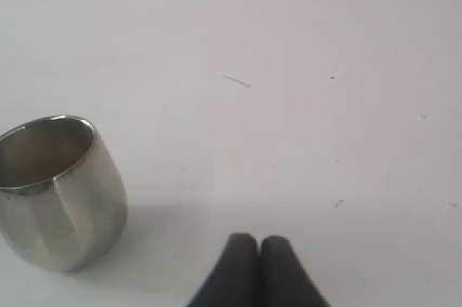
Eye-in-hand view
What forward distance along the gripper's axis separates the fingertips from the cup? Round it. 0.16 m
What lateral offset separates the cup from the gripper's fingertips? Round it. left by 0.11 m
